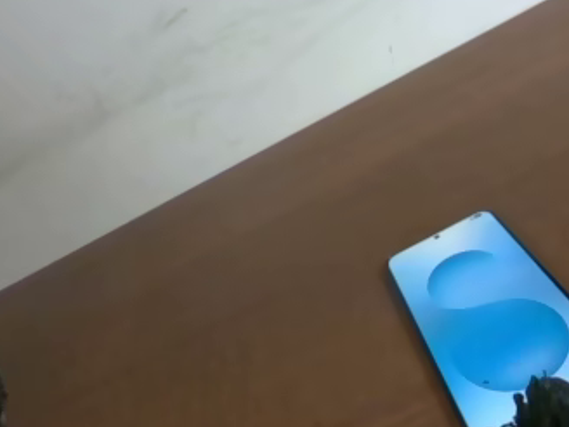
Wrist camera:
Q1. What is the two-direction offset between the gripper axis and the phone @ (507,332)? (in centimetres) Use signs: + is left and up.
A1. -11.8, -10.8

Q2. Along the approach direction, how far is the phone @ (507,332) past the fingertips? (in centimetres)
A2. 15.3

